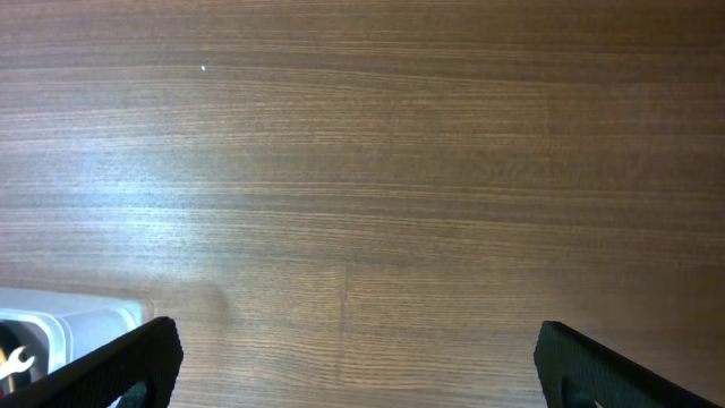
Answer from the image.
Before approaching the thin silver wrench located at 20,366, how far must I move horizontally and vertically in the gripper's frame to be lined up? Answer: 292 millimeters left; 187 millimeters down
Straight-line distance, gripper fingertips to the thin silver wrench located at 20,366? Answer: ~379 millimeters
